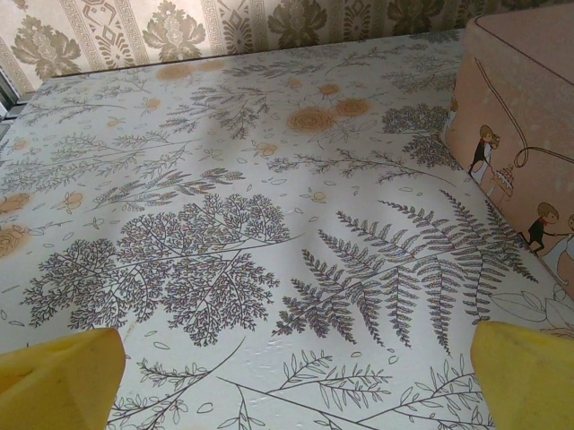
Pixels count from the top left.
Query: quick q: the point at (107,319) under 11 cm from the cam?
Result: no
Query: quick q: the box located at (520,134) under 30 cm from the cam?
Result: yes
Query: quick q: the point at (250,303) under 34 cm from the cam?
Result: yes
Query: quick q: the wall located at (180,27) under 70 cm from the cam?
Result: yes
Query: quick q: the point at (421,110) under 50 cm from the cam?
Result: yes
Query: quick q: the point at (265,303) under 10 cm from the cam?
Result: no
